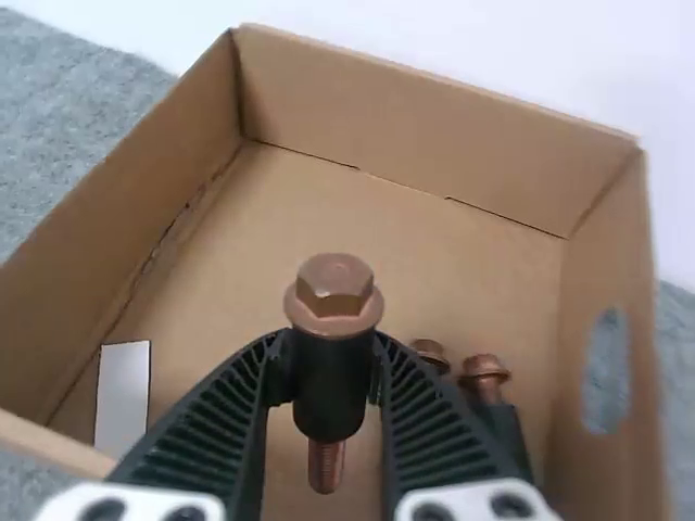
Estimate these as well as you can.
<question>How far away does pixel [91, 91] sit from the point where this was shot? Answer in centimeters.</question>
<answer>28.7 cm</answer>
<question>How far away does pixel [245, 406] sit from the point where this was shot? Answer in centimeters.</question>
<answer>9.9 cm</answer>
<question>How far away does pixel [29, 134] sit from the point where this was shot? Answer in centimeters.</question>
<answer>26.2 cm</answer>
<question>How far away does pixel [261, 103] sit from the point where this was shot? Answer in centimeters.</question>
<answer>25.0 cm</answer>
